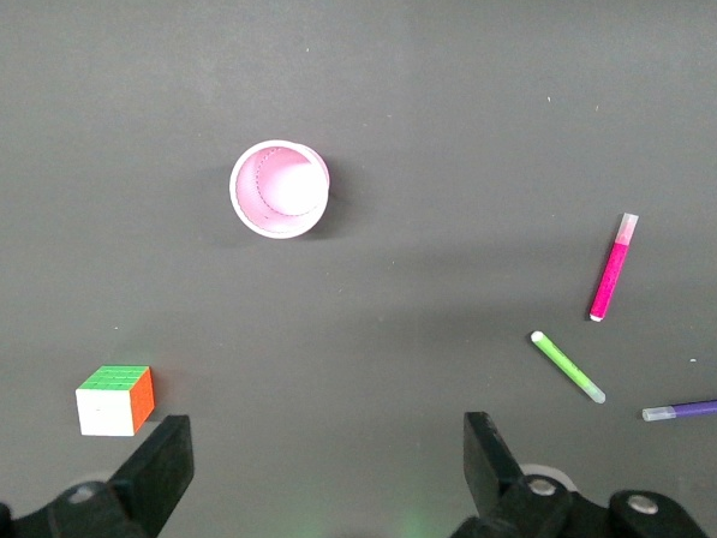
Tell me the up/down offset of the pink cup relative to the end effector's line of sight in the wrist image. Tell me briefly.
I'd say 0.129 m up.

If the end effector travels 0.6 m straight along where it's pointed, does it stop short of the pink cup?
No.

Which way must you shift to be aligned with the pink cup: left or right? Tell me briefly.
I'd say left.

